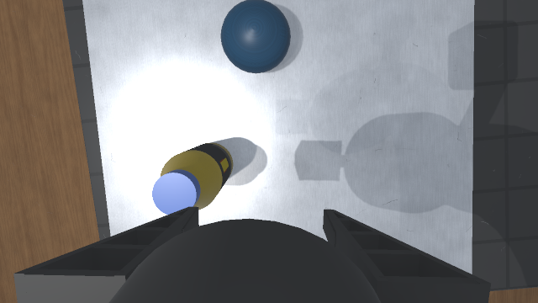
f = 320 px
Input: The bottle at (192, 178) is the target. How far do I shift sideways and vertically to align, in cm?
Output: Left: 4.9cm / up: 0.7cm.
Input: The ball at (255, 36) is the target. How far do I shift sideways and vertically to align, in cm?
Output: Left: 0.8cm / up: 11.3cm.
Input: The surface at (534, 234) is the target. How far do I shift sideways and vertically to align, in cm?
Output: Right: 30.4cm / down: 9.2cm.
Input: The surface at (371, 98) is the target. How far do I shift sideways and vertically to align, in cm?
Output: Right: 11.4cm / up: 6.0cm.
Input: The surface at (83, 33) is the target. How far do I shift sideways and vertically to align, in cm?
Output: Left: 19.5cm / up: 12.9cm.
Input: If the end effector travels 6.8cm straight along where it's pointed, does it stop short of the ball at (255, 36)?
Output: Yes.
